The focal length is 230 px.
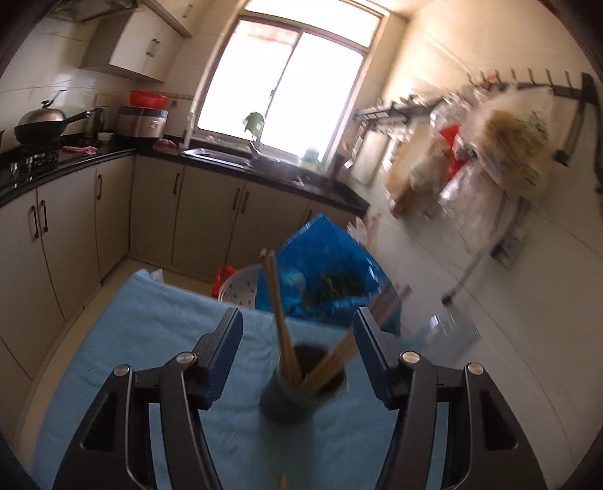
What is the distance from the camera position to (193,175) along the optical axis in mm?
1130

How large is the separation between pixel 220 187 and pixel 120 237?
74.5cm

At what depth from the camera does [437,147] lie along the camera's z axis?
0.654m

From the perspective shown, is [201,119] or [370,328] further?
[201,119]

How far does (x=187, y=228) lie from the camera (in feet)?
4.188

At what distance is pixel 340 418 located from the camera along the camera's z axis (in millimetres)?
275

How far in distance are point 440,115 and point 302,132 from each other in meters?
1.255

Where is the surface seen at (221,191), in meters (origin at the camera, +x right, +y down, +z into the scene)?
(-0.430, -0.335, 1.189)

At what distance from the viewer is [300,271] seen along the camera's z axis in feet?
2.197

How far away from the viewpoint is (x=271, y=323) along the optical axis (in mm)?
407

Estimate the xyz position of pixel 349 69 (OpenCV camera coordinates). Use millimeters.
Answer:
(397, -1467, 1395)

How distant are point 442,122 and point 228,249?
50.11 inches

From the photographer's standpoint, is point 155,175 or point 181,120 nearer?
point 155,175

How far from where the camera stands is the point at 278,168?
133.4cm

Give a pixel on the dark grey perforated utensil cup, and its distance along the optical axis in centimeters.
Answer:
(303, 388), 21.4 centimeters

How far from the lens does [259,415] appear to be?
24.6cm

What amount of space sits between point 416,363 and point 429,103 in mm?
985

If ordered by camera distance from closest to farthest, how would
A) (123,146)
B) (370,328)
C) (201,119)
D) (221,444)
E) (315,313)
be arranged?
(370,328), (221,444), (315,313), (123,146), (201,119)
